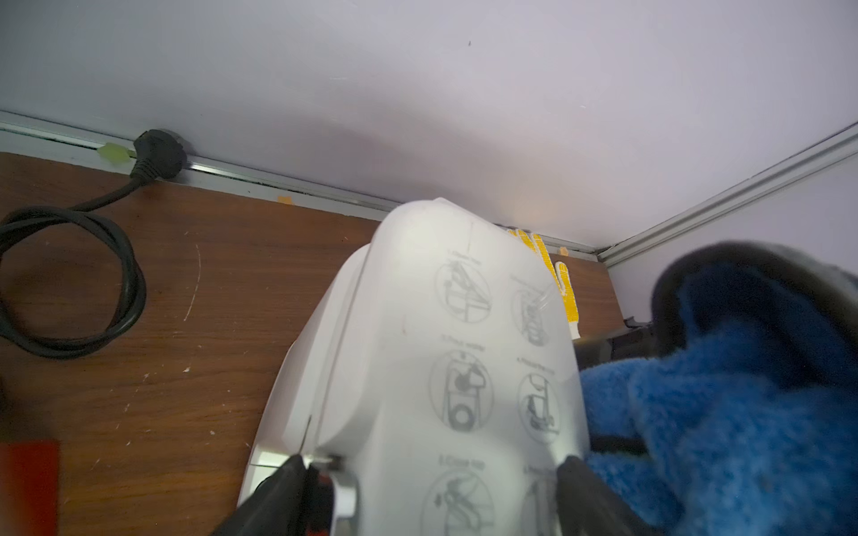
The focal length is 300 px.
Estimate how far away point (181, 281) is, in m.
0.267
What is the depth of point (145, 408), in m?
0.228
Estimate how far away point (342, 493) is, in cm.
7.0
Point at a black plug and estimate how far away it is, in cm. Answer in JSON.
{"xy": [162, 157], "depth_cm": 28.7}
